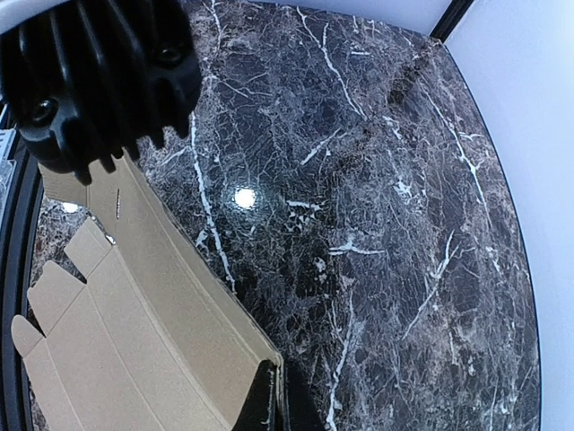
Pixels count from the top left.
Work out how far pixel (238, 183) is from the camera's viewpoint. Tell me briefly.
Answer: 346 millimetres from the camera.
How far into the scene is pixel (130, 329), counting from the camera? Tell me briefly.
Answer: Looks like 250 millimetres.
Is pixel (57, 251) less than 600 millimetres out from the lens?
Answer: yes
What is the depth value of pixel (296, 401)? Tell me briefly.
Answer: Approximately 68 millimetres.
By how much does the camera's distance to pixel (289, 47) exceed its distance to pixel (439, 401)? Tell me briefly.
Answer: Roughly 152 millimetres farther from the camera.
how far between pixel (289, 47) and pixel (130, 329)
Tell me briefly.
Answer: Estimated: 454 millimetres.
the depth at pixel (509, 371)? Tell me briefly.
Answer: About 321 millimetres.
